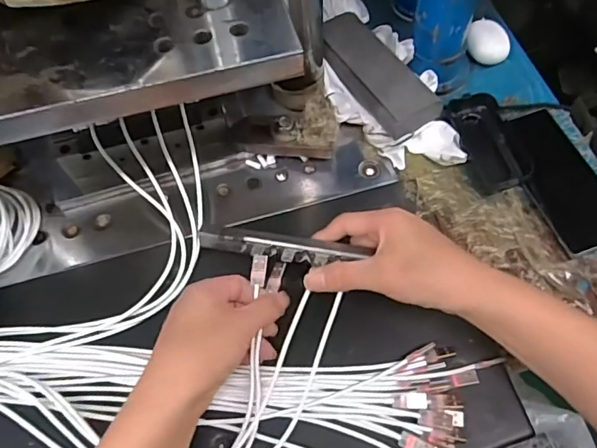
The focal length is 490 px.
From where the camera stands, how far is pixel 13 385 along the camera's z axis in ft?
1.265

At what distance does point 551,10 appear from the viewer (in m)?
1.490

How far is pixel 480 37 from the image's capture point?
1.781ft

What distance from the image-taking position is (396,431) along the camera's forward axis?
1.249 feet

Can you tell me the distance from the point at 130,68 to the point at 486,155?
1.146 ft

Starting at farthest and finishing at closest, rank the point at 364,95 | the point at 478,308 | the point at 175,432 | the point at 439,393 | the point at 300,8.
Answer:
the point at 364,95
the point at 300,8
the point at 439,393
the point at 478,308
the point at 175,432

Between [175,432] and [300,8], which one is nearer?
[175,432]

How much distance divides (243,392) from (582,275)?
32.2 cm

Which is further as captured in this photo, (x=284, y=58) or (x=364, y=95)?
(x=364, y=95)

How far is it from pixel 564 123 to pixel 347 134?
0.770 feet

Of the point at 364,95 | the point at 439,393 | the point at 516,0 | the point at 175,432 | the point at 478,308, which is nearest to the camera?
the point at 175,432

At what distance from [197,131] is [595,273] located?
397 mm

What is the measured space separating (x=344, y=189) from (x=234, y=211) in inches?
4.45

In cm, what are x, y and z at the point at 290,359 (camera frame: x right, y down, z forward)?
(-0.6, 10.7, 38.4)

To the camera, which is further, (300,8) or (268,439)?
(300,8)

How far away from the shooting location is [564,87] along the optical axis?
5.142 ft

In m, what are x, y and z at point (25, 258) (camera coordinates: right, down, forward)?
(-0.256, 0.033, 0.473)

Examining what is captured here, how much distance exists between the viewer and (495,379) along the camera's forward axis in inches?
15.72

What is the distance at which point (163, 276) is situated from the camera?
1.459 ft

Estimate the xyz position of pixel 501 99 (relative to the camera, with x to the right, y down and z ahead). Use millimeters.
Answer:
(228, -139, 538)

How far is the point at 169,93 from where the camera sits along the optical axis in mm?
320

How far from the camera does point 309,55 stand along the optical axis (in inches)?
18.90

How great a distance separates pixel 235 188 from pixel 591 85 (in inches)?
62.96
